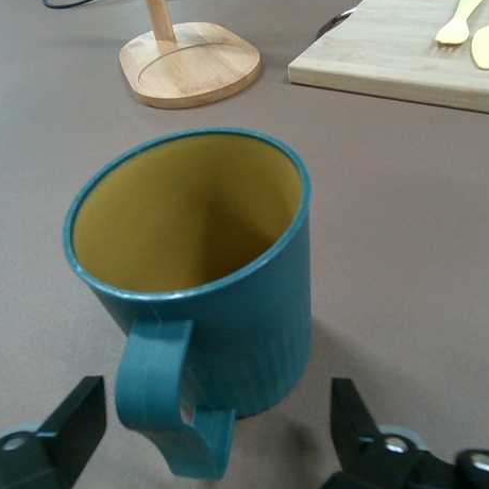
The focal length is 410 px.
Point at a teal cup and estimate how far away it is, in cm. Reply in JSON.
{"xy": [187, 233], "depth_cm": 18.9}
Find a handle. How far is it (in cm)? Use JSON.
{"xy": [196, 448], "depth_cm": 12.5}
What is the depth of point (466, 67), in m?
0.328
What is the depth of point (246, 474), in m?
0.165
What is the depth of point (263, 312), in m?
0.125
